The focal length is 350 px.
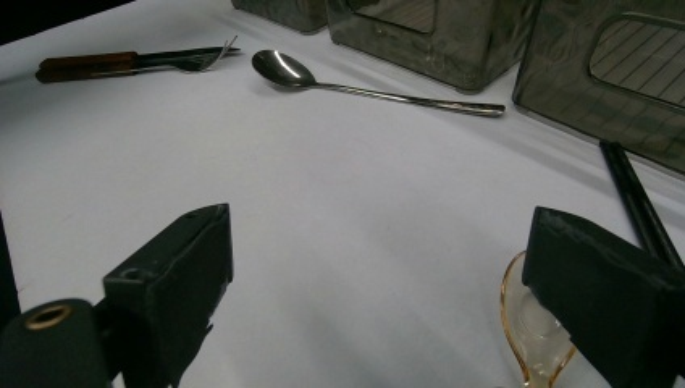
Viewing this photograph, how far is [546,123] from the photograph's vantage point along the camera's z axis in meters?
0.200

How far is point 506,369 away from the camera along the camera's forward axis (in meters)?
0.122

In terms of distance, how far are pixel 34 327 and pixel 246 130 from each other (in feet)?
0.644

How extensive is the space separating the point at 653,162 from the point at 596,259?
14.6 cm

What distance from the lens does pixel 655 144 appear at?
165 mm

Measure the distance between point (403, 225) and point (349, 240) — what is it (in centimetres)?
2.6

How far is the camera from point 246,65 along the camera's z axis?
0.304 m

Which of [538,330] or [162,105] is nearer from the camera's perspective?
[538,330]

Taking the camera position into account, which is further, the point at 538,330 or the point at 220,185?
the point at 220,185

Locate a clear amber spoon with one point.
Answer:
[533,332]

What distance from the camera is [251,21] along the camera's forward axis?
0.370 meters

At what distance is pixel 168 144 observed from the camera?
242mm

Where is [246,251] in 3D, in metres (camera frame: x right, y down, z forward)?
(-0.047, 0.028, 0.172)

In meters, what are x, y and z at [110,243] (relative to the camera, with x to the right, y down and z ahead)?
(-0.125, 0.027, 0.189)

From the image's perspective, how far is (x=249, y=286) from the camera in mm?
158

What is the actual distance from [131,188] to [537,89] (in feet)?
0.807

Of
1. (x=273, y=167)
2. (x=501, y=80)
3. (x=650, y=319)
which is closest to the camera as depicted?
(x=650, y=319)

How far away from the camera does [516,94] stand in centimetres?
20.8
